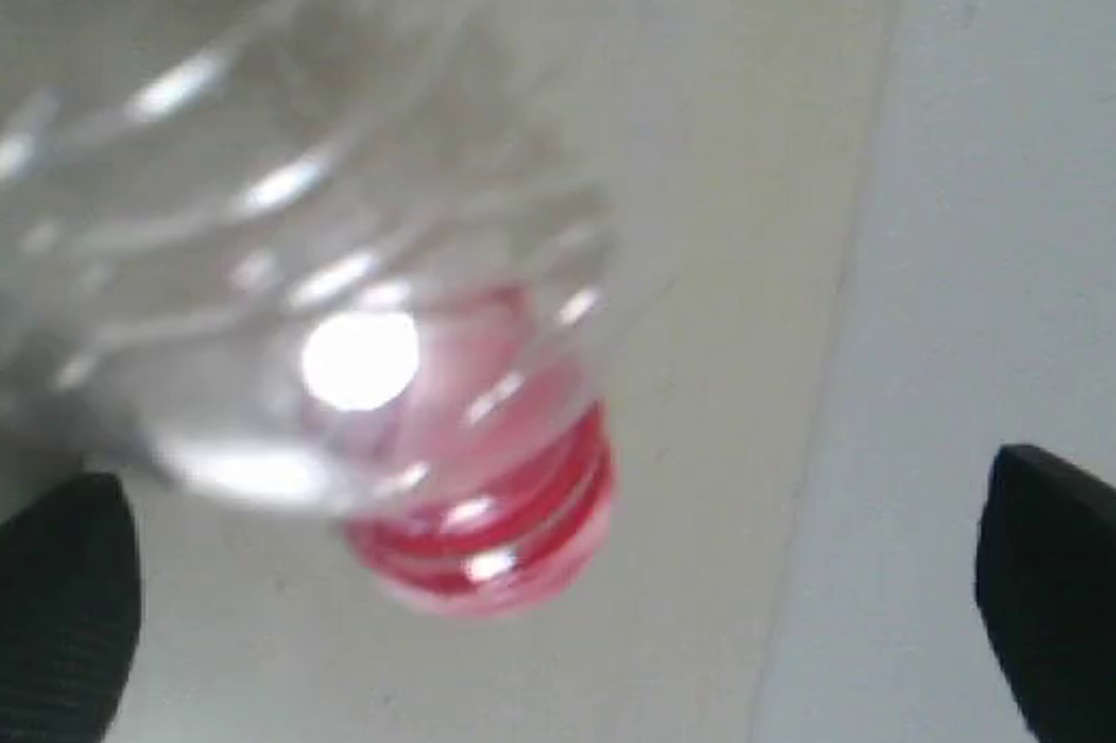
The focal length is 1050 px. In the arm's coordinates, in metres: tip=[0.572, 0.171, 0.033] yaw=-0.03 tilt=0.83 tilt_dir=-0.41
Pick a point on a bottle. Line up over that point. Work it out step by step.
Bottle: at (247, 217)
Going straight down, the gripper lands at: (357, 373)
Offset right in the image ≈ -0.011 m
Offset up in the image ≈ 0.031 m
Image right, in the arm's axes = (cos(yaw), sin(yaw)) = (cos(-0.03), sin(-0.03)) = (1.000, -0.030)
Image up, in the arm's axes = (-sin(yaw), cos(yaw)) = (0.030, 1.000)
Move = offset right · image right + offset up · image up = -0.011 · (1.000, -0.030) + 0.031 · (0.030, 1.000) = (-0.010, 0.031) m
New position = tip + move = (0.572, 0.171) + (-0.010, 0.031) = (0.562, 0.202) m
Distance to move = √((-0.010)² + 0.031²) = 0.033 m
Lined up before moving (within 0.02 m)? 0.033 ≥ 0.02, so no
